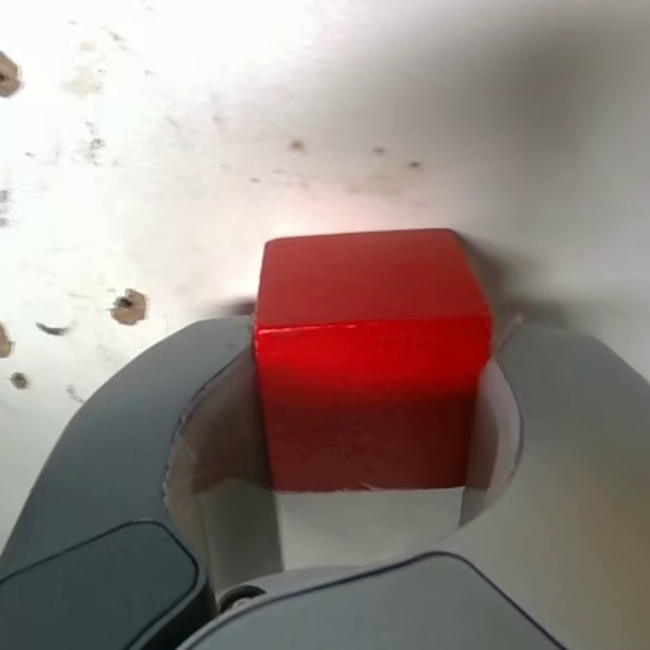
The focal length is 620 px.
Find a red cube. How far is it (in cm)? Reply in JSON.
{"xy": [370, 357], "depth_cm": 10.2}
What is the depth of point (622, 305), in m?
0.140
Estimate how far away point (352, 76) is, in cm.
11.8
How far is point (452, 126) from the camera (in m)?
0.121
